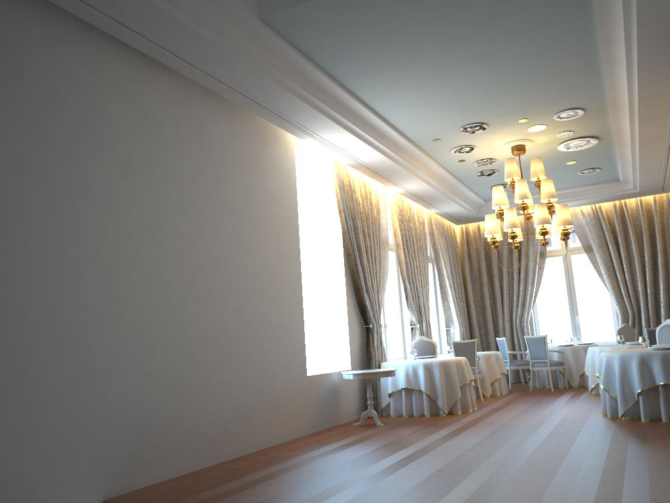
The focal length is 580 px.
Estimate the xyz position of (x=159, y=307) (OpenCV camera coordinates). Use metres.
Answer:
(-1.72, 0.55, 5.67)

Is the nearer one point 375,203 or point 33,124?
point 33,124

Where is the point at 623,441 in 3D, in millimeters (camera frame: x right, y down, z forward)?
(2942, 1934, 5924)

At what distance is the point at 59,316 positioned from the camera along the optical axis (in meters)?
4.68

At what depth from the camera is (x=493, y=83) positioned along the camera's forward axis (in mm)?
7418

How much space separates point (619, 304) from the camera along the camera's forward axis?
13055 millimetres

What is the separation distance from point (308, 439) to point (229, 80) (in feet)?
14.5

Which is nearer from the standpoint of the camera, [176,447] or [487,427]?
[176,447]

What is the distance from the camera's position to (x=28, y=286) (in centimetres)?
447

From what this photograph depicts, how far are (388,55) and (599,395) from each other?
7.17 metres

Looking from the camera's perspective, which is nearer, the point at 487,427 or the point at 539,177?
the point at 487,427

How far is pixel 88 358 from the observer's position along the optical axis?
192 inches

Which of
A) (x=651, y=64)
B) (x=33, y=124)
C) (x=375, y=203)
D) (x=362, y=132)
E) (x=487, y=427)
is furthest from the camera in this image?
(x=375, y=203)

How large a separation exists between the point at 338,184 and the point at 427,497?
20.0 feet

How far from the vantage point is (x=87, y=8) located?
4.86 m

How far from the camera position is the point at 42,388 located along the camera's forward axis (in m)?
4.47

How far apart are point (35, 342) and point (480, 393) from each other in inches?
318

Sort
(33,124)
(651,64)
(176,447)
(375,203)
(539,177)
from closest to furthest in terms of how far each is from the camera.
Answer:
(33,124) < (176,447) < (651,64) < (539,177) < (375,203)

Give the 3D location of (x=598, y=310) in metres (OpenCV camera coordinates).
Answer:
(8.92, 1.98, 19.65)

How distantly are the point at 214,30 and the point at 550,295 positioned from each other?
697 inches

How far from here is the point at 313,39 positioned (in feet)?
20.0

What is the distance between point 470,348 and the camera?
10709 mm

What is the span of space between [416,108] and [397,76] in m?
1.08
